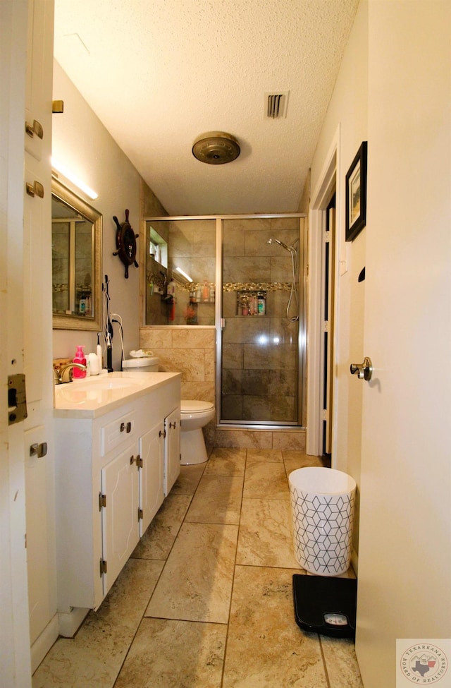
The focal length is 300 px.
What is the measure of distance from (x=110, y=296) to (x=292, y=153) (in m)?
1.85

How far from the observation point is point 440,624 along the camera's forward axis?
48 centimetres

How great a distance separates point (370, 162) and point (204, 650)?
159 cm

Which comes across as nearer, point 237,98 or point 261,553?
point 261,553

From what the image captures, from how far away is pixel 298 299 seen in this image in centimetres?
322

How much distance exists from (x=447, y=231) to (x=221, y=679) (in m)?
1.29

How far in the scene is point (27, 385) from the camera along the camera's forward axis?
0.90 m

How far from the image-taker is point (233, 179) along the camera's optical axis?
2869mm

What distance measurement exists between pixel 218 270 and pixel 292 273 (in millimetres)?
820

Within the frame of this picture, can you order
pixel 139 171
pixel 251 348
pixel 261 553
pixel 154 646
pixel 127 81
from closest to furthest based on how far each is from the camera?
pixel 154 646, pixel 261 553, pixel 127 81, pixel 139 171, pixel 251 348

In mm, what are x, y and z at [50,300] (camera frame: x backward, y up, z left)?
(-1020, 148, 591)

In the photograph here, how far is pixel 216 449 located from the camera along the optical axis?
9.41 feet

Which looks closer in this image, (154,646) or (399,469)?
(399,469)

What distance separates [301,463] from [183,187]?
282cm

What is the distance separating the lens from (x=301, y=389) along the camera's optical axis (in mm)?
3027

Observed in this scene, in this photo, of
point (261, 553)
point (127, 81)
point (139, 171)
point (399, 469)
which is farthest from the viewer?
point (139, 171)

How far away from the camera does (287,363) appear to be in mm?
3273

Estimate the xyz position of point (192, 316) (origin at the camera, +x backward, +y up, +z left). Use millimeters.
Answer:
(-3230, 294, 358)

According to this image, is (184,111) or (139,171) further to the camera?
(139,171)

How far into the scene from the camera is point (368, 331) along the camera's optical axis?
86 cm

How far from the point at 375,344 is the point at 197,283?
265cm

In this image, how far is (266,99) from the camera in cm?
191

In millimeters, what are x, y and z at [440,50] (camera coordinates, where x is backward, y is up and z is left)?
(-482, 468, -342)
